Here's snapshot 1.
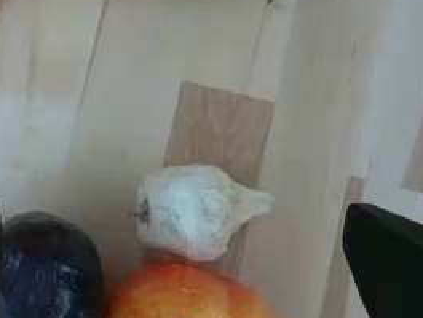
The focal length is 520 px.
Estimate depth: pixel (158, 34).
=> 23.9 cm
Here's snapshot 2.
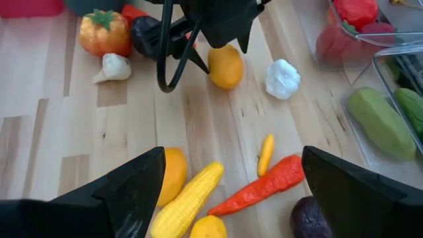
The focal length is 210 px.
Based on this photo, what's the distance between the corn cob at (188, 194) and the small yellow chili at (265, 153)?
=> 12.6 cm
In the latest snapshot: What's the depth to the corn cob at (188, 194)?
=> 26.3 cm
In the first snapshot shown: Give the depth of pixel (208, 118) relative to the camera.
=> 24.6 cm
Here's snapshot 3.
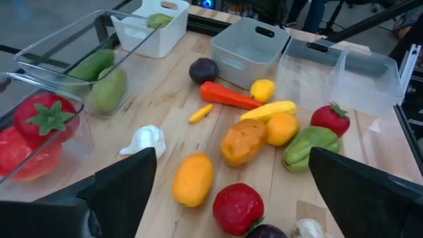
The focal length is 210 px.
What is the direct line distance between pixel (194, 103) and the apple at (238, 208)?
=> 25.5 cm
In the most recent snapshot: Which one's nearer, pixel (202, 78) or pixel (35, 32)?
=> pixel (202, 78)
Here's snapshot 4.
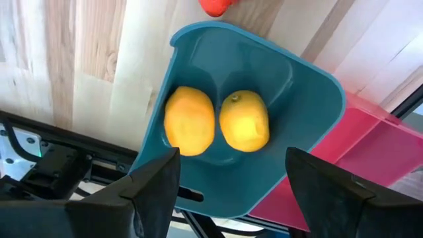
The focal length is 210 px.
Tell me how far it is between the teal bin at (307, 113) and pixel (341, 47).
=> 8.0 cm
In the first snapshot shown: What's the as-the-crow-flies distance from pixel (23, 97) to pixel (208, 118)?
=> 8.6 cm
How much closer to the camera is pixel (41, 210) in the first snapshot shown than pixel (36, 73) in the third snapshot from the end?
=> 12.5 cm
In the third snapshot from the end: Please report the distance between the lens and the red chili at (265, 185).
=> 27.8 cm
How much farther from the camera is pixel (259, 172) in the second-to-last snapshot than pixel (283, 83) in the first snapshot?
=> 11.1 cm
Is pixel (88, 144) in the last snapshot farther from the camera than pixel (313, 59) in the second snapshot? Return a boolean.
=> false
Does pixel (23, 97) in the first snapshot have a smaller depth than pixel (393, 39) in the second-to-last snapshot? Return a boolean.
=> true
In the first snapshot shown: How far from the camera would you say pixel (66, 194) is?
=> 22.9 cm
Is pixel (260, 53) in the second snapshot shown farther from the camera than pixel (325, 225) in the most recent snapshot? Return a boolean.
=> true
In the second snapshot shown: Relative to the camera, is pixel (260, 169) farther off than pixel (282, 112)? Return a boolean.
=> false
